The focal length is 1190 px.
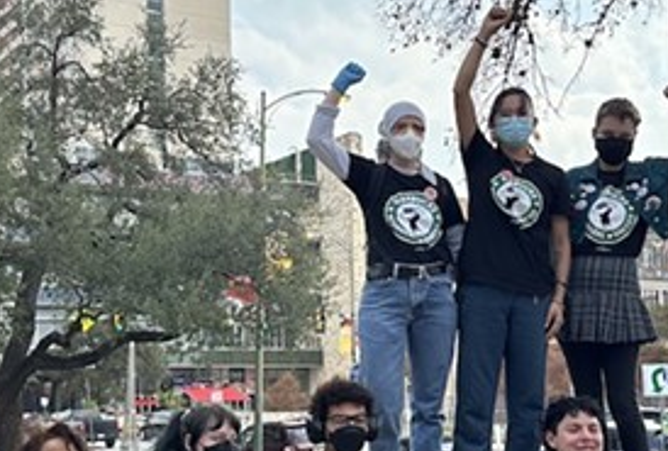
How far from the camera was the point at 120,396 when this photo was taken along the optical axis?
36.6 meters

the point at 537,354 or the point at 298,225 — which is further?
the point at 298,225

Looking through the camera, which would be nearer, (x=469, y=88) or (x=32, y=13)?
(x=469, y=88)

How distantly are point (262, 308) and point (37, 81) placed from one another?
7456 millimetres

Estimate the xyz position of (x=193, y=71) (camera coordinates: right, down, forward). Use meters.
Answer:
(-3.31, -3.62, 29.23)

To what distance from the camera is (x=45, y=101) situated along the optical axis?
2809 cm

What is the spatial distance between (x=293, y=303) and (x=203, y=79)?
18.9 ft

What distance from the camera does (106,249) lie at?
24973mm

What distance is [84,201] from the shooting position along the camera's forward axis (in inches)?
1002

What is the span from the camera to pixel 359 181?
5.30 m

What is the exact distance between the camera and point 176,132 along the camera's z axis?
28.2 meters

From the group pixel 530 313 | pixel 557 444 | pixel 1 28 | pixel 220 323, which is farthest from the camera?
pixel 1 28

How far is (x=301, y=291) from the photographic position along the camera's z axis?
88.2 ft

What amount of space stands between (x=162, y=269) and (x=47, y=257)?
2.27 meters

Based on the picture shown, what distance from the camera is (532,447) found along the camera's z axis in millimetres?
5495

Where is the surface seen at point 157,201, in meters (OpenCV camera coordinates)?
(-3.86, -0.50, 26.69)

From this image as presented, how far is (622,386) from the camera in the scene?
5429 millimetres

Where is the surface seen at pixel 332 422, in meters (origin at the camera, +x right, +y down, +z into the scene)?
(0.00, 0.74, 4.40)

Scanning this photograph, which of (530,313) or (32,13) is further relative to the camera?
(32,13)

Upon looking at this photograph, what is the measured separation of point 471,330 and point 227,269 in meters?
20.6

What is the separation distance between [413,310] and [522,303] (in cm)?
49

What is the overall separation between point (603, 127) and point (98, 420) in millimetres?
58082

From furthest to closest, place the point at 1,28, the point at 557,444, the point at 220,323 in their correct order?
1. the point at 1,28
2. the point at 220,323
3. the point at 557,444
